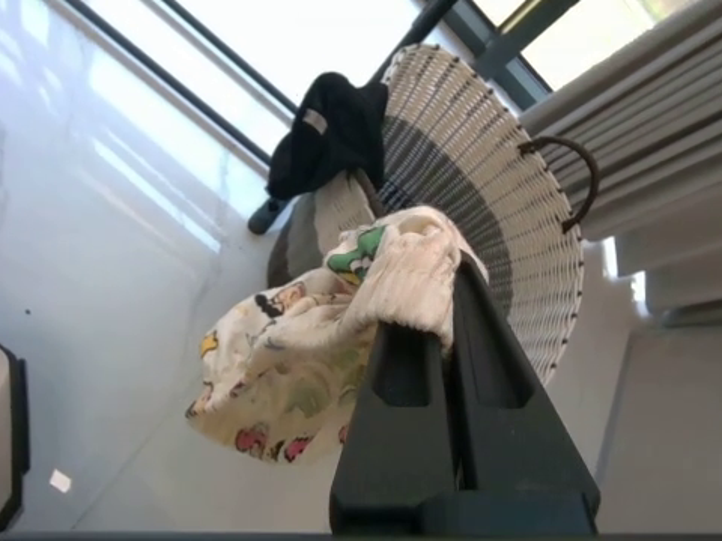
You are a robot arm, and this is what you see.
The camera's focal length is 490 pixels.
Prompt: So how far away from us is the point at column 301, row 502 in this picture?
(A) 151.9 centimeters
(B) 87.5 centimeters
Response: B

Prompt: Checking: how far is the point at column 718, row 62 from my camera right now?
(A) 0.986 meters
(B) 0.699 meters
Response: A

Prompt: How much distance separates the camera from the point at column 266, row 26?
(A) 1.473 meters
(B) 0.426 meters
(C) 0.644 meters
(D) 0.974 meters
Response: D

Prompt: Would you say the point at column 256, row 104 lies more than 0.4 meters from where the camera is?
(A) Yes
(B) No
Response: A

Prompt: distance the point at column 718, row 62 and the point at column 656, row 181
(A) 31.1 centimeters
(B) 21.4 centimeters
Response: A

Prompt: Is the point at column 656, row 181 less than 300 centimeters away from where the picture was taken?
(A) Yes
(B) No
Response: A

